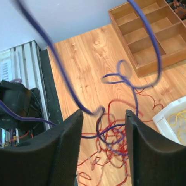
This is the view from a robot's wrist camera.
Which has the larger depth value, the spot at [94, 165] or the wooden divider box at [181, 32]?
the wooden divider box at [181, 32]
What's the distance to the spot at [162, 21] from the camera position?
about 20.4 inches
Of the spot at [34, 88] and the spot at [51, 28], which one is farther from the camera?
the spot at [51, 28]
